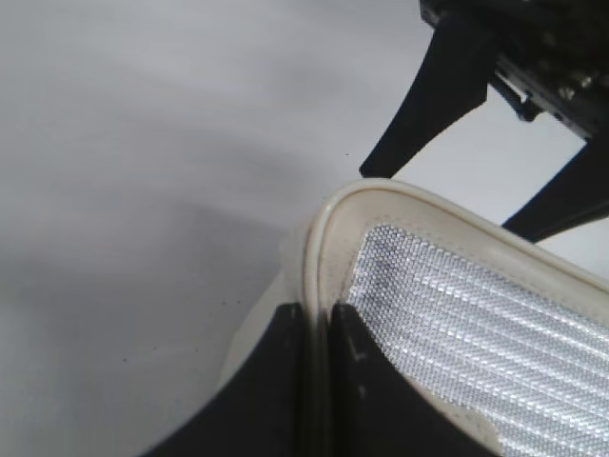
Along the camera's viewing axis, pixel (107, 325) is 0.229 m out.
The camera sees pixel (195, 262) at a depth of 0.253 m.
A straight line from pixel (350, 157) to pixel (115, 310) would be 0.167 m long.
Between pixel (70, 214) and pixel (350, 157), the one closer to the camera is pixel (70, 214).
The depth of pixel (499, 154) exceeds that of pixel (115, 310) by 0.107 m.
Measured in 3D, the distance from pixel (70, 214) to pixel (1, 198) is 0.034 m.
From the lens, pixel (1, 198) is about 0.242 m away.
